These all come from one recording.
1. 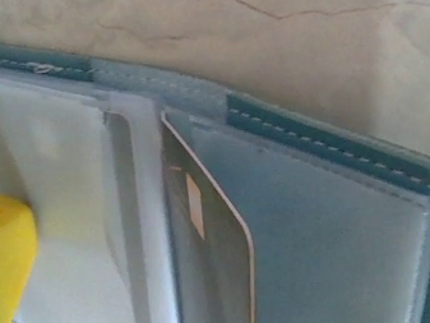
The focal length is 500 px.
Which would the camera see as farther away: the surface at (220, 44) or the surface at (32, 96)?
the surface at (32, 96)
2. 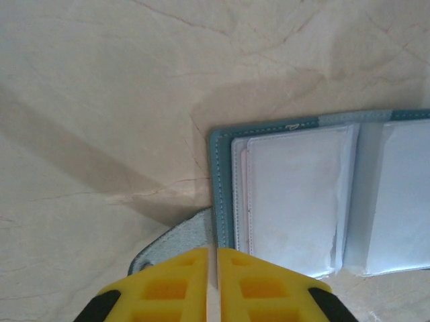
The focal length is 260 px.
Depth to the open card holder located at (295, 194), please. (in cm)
13.7 centimetres
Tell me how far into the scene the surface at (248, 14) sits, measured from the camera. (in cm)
11.3 centimetres
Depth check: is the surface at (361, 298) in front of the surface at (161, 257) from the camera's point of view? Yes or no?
no
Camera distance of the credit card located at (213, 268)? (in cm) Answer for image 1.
11.7 centimetres
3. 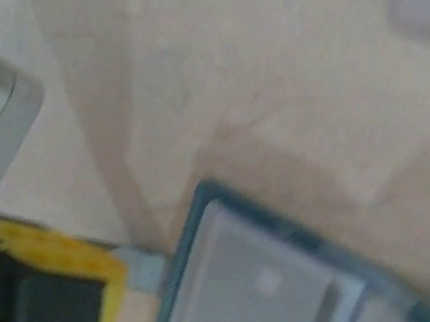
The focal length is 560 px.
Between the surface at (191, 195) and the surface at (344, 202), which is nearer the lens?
the surface at (344, 202)
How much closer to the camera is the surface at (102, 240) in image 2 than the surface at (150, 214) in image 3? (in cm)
12.3 centimetres
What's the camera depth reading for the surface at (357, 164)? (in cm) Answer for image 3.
19.5 centimetres
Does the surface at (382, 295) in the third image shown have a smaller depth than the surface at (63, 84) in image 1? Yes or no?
no
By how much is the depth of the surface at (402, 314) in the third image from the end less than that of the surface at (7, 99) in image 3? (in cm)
4.7 centimetres
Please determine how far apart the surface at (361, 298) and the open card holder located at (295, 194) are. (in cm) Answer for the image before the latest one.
12.3 centimetres
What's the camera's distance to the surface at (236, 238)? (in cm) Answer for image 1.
10.3 centimetres
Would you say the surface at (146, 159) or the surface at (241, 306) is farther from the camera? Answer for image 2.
the surface at (146, 159)
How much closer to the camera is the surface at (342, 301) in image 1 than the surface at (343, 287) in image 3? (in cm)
8.4 centimetres
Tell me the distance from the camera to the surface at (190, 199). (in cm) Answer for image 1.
11.7 centimetres
